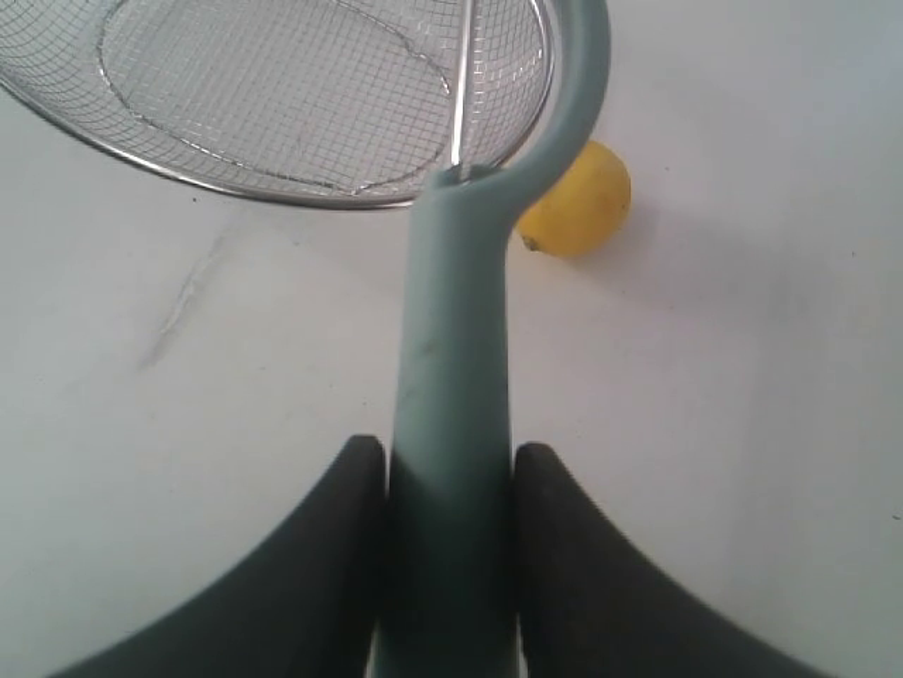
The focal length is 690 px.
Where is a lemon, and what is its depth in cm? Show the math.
Pixel: (584, 208)
Endpoints: (543, 251), (622, 164)
Span in the image = √((622 − 543)² + (251 − 164)²) = 118 px
True span ≈ 5.8 cm
Depth = focal length × true span / span in the image = 690 × 5.8 / 118 = 33.9 cm
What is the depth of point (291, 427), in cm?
34.4
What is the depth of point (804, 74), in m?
0.446
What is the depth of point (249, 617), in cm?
6.5
